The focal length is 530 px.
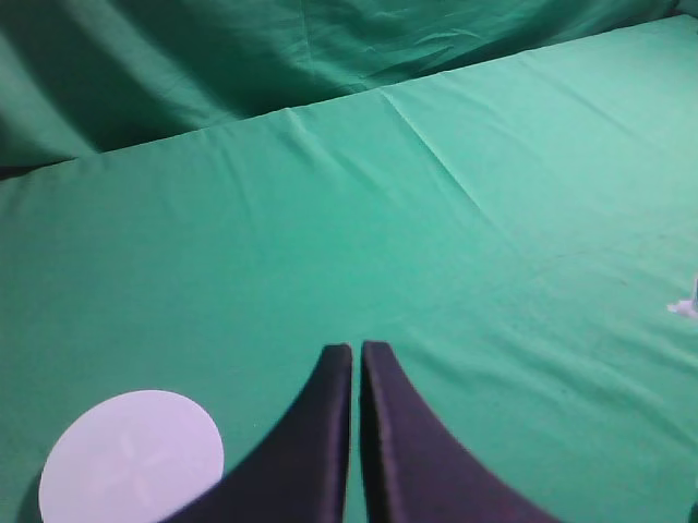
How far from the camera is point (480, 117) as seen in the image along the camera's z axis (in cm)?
68.0

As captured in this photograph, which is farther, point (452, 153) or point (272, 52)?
point (272, 52)

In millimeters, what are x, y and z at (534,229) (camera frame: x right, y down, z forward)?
(184, -14, 535)

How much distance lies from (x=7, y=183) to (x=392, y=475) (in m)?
0.69

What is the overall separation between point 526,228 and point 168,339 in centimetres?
35.3

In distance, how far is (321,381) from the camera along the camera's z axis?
0.317 feet

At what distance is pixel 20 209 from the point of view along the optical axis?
59.0cm

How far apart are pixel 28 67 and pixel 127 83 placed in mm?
100

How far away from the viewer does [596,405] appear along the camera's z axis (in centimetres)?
40.2

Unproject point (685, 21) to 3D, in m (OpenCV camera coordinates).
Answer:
(0.525, -0.348, 0.845)

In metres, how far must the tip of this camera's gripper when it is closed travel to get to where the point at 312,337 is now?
0.34

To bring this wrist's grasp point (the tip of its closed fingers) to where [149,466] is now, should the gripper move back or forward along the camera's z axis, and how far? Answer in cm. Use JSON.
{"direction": "forward", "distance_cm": 25.8}

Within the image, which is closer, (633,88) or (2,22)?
(2,22)

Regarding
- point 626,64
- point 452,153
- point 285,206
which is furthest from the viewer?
point 626,64

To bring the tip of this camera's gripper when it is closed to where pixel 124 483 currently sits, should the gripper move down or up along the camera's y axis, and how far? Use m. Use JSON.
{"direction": "down", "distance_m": 0.132}

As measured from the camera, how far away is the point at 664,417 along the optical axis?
0.39m

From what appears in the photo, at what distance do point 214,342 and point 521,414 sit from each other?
0.25m

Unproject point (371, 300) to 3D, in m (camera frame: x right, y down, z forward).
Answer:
(0.020, 0.051, 0.481)

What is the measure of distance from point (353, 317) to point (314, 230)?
11.8 centimetres

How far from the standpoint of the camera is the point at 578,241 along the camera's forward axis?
52.0cm

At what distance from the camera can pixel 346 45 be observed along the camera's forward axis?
0.72 metres

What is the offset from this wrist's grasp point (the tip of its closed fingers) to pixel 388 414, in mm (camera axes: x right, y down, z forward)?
(4, -4, -34)

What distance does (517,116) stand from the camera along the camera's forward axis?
67.6cm

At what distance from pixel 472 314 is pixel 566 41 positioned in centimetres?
55.3

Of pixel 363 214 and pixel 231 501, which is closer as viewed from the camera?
pixel 231 501

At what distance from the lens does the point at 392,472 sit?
0.07m

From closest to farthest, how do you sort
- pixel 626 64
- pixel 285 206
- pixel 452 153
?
pixel 285 206 → pixel 452 153 → pixel 626 64
